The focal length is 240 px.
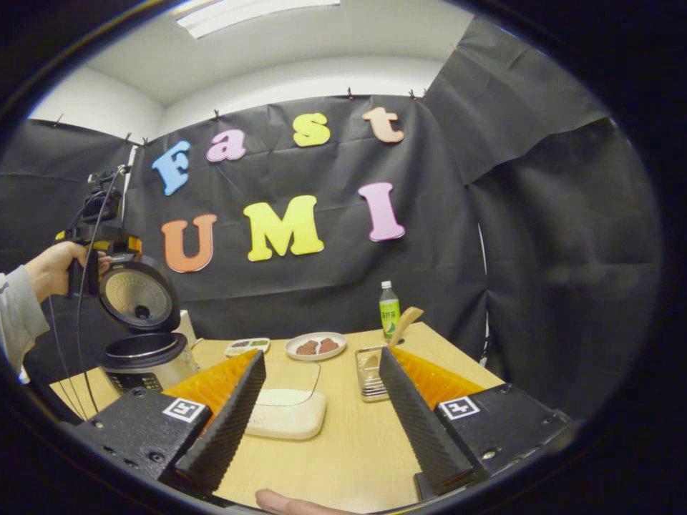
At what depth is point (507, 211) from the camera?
2.489ft

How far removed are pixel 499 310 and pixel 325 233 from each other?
913 mm

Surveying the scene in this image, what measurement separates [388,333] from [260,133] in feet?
4.119

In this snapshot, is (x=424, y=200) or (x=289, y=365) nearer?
(x=289, y=365)

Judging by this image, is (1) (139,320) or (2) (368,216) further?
(2) (368,216)

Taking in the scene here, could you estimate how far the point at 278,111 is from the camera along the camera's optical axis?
41.70 inches

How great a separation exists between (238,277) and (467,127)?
1383 mm

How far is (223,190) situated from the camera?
986mm

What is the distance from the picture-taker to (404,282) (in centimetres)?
99.6

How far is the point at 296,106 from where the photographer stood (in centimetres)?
107.5

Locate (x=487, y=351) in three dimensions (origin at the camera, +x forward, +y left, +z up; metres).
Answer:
(0.927, -0.767, -0.539)

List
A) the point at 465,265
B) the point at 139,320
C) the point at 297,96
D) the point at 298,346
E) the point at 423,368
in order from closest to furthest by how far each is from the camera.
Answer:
the point at 423,368 < the point at 139,320 < the point at 298,346 < the point at 465,265 < the point at 297,96

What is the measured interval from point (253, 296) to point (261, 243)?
0.929 feet

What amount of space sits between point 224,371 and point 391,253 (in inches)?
37.75

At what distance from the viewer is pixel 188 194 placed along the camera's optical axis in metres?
0.949

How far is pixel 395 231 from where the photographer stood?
1.026 metres

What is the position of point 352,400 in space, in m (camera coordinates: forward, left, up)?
(0.380, -0.027, -0.327)

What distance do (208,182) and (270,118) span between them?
22.04 inches

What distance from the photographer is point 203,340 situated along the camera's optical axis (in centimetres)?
80.5

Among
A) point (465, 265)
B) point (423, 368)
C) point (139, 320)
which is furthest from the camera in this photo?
point (465, 265)

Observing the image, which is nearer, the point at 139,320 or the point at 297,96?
the point at 139,320

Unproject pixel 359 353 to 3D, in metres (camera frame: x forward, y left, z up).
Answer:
(0.481, -0.041, -0.247)

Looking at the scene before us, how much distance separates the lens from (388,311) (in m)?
0.686
